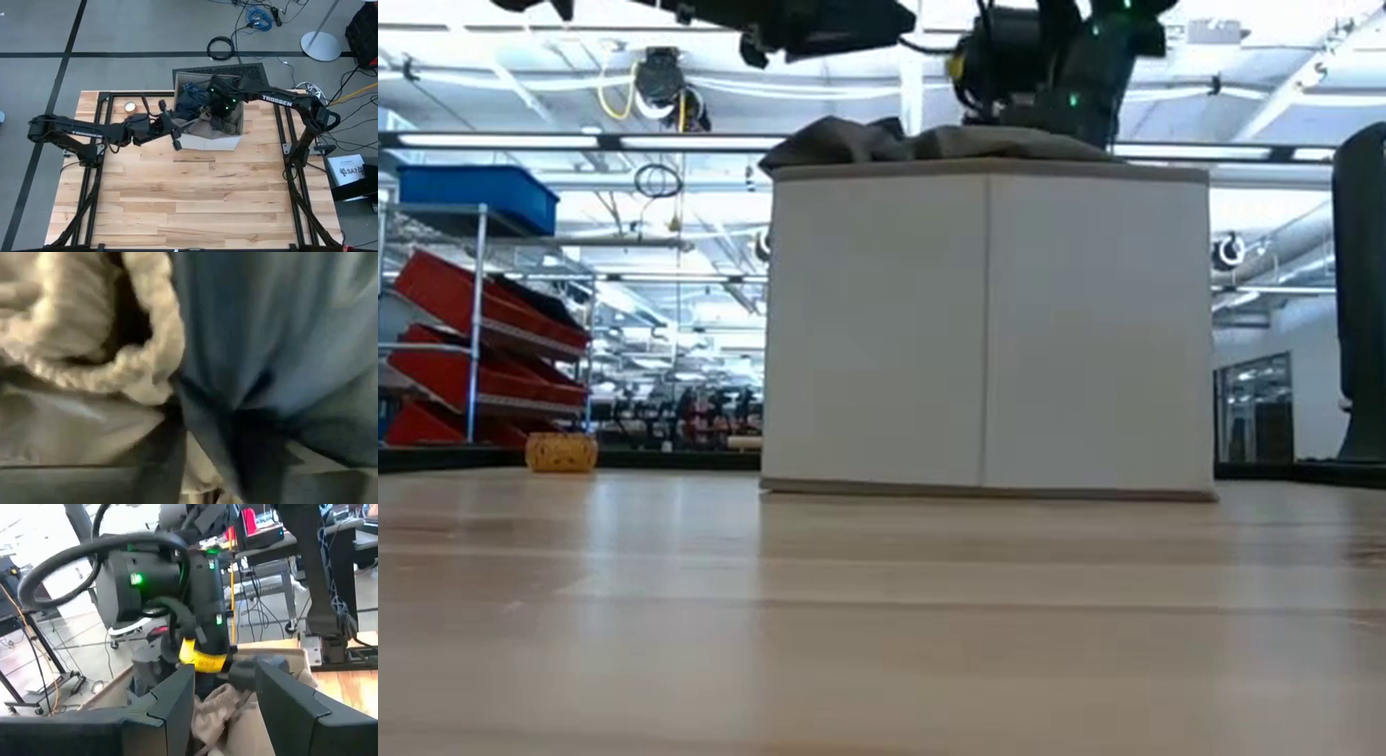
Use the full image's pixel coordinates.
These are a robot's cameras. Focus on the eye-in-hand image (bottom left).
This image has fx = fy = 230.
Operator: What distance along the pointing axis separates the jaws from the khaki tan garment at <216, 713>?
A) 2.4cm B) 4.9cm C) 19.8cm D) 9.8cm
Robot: D)
